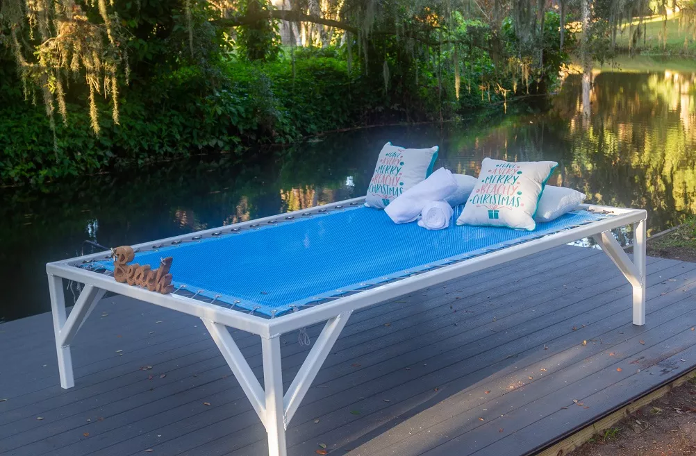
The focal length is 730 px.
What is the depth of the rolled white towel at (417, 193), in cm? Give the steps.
Edge pixels: (391, 219), (453, 175)
Physical size ~ 38.9 cm
Apparent size = sqrt((453 - 391)**2 + (219 - 175)**2) = 76 px
Depth = focal length * physical size / apparent size = 730 * 38.9 / 76 = 373.6 cm
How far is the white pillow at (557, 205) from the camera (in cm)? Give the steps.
Edge pixels: (538, 202), (583, 202)
Physical size ~ 21.5 cm
Apparent size = 583 - 538 = 45 px
Depth = focal length * physical size / apparent size = 730 * 21.5 / 45 = 348.8 cm
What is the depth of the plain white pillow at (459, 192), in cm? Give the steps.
Edge pixels: (462, 174), (453, 206)
Physical size ~ 18.6 cm
Apparent size = sqrt((462 - 453)**2 + (206 - 174)**2) = 33 px
Depth = focal length * physical size / apparent size = 730 * 18.6 / 33 = 411.5 cm
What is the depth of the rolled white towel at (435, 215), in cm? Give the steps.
Edge pixels: (420, 215), (452, 215)
Physical size ~ 15.8 cm
Apparent size = 452 - 420 = 32 px
Depth = focal length * physical size / apparent size = 730 * 15.8 / 32 = 360.4 cm
